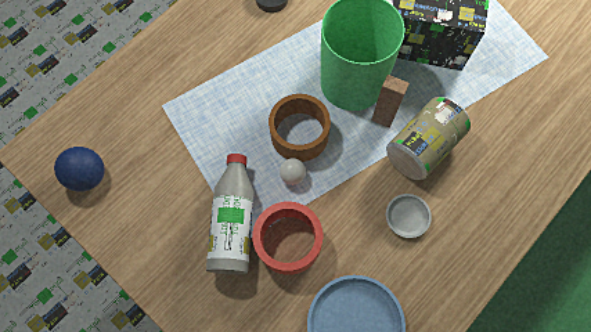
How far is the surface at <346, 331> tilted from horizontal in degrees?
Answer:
Around 0°
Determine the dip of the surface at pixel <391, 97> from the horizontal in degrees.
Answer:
Around 89°
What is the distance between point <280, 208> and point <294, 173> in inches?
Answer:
Around 2 inches
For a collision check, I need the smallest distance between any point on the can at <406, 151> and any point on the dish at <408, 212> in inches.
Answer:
Around 1 inch
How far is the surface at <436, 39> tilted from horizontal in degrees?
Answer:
Around 90°
